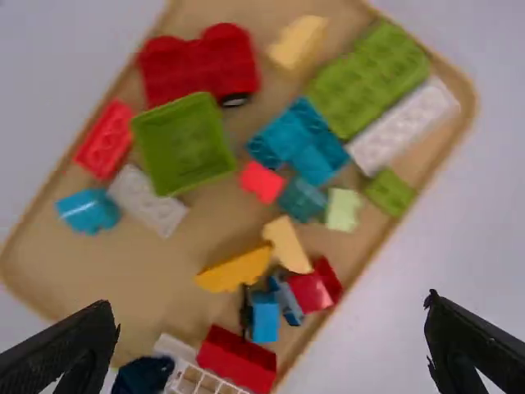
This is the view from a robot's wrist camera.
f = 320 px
To make the centring error on the green bin @ x=182, y=144 worse, should the camera be rotated right or left?

right

If my eyes are on the white block @ x=404, y=123 and I'm where the camera is, should I glance right or left to spot the yellow-orange sloped block @ x=235, y=270?

left

Rotating the picture 90 degrees counterclockwise, which would sit farther left, the yellow-orange sloped block @ x=235, y=270 or the white block @ x=404, y=123?

the white block

Wiping the photo from its left edge toward its right edge, which gets reached sooner, the yellow-orange sloped block @ x=235, y=270 or the white block @ x=404, y=123?

the yellow-orange sloped block

